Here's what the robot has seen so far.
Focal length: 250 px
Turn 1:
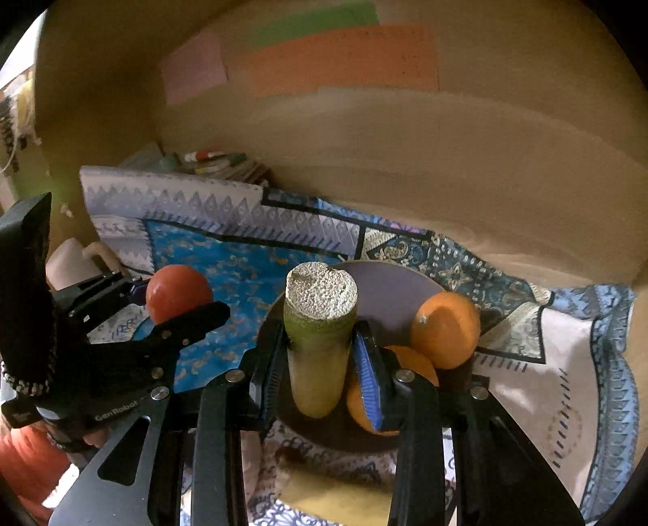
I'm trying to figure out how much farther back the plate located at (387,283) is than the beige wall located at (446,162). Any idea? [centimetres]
about 5.7 centimeters

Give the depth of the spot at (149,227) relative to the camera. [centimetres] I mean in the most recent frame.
about 25.4 centimeters

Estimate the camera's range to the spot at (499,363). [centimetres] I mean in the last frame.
about 18.1 centimeters

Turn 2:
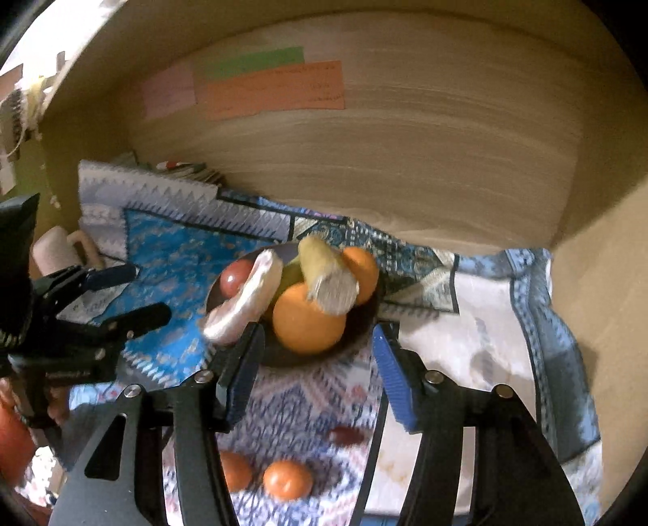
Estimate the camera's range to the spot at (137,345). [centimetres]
about 23.8 centimeters

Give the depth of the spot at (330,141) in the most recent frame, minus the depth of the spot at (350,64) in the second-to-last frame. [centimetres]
12.1 centimeters

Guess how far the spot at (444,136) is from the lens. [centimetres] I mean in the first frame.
about 18.3 centimeters

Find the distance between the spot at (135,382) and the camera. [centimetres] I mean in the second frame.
about 19.7 centimeters

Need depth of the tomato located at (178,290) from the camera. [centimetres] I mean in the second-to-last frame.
about 13.8 centimeters

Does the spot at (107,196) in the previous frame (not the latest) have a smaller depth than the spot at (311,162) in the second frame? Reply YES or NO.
YES

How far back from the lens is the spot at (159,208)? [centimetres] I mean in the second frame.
about 29.5 centimeters

